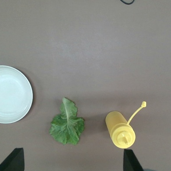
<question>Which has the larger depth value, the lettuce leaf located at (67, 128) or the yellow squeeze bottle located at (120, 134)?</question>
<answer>The lettuce leaf.</answer>
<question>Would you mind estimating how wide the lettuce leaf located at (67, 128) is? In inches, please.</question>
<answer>4.4 inches.</answer>
